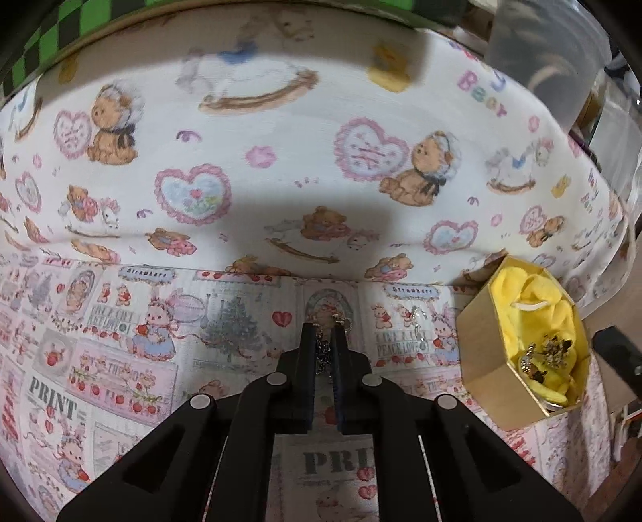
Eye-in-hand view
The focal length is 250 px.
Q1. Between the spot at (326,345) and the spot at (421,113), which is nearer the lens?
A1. spot at (421,113)

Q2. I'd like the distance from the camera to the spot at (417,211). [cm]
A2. 10.8

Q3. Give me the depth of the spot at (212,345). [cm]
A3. 11.4

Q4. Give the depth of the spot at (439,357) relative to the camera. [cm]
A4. 13.0

